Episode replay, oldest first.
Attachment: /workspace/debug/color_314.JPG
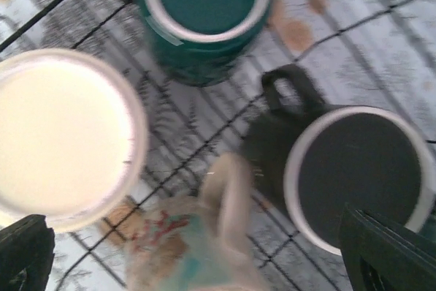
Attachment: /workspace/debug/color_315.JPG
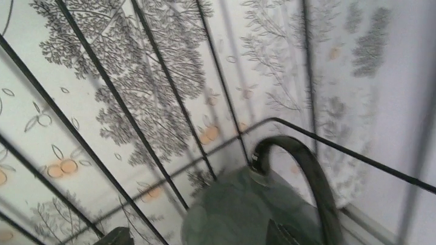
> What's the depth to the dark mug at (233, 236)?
About 14.2 cm.
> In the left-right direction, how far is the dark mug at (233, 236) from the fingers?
1.5 cm to the right.
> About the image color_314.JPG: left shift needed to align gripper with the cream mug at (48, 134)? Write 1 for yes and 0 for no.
1
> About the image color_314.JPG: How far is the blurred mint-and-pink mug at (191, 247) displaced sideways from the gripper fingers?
0.5 cm to the left.
